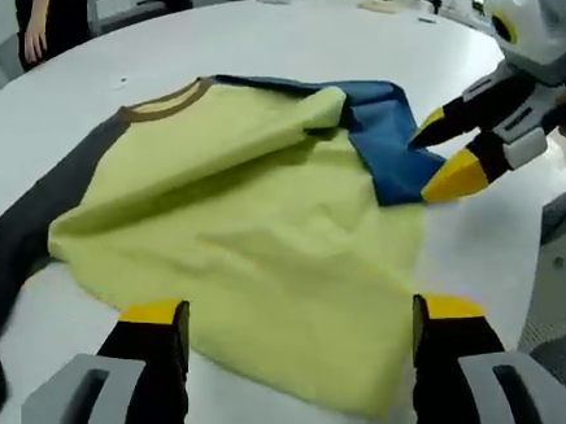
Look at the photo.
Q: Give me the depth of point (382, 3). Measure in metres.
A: around 1.078 m
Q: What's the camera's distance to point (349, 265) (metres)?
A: around 0.173 m
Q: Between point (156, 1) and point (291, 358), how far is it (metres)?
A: around 2.260 m
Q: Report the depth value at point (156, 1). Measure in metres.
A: around 1.429 m
